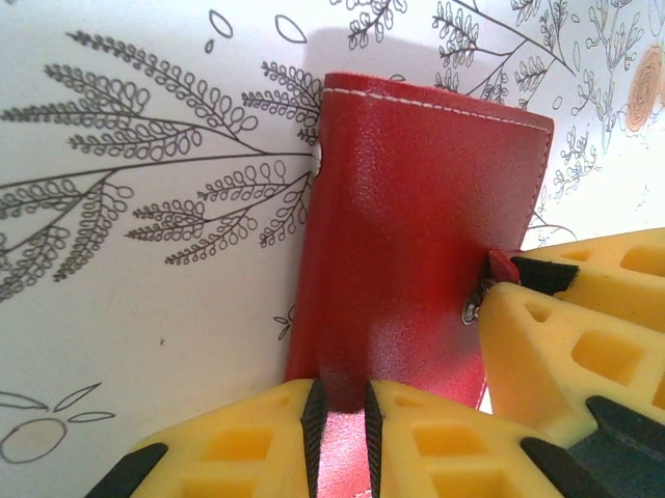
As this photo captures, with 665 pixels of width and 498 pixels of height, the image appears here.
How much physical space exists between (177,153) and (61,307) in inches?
1.18

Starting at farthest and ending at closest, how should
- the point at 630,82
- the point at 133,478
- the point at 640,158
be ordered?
the point at 640,158, the point at 630,82, the point at 133,478

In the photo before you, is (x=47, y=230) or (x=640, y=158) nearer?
(x=47, y=230)

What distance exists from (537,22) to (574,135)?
0.056m

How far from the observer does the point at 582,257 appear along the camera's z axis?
100mm

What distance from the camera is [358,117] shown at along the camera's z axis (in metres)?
0.072

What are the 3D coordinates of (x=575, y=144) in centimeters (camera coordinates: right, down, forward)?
(9.6, -4.2, 16.1)

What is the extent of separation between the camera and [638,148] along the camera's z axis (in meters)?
0.212

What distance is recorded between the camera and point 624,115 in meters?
0.186

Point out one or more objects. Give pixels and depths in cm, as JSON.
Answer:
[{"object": "card holder", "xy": [416, 229], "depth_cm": 9.0}]

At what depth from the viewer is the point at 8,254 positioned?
0.184 feet

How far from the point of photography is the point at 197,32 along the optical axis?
6.3 cm

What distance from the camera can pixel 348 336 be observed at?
90 millimetres

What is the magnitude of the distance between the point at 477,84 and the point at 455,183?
1.46 inches

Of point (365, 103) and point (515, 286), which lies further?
point (515, 286)

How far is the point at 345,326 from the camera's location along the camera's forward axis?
0.291 feet

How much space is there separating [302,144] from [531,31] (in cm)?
8.7

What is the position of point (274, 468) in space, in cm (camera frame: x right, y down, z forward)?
(-0.9, 3.3, 6.1)
